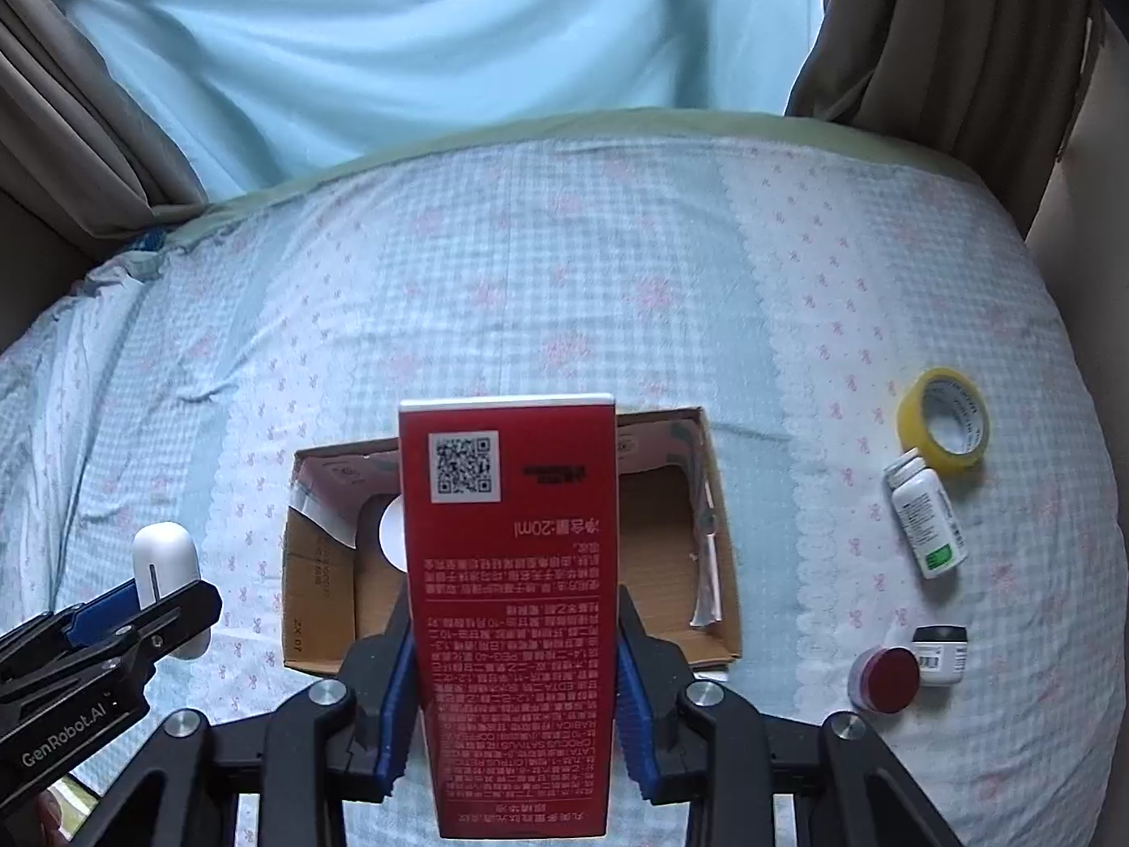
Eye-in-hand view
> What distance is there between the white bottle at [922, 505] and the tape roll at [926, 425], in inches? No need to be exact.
4 in.
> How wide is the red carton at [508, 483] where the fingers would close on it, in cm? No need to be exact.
4 cm.
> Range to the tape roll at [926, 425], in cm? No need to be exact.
34 cm.
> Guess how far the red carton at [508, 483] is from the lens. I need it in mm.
82 mm.
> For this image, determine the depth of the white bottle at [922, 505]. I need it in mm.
292 mm.
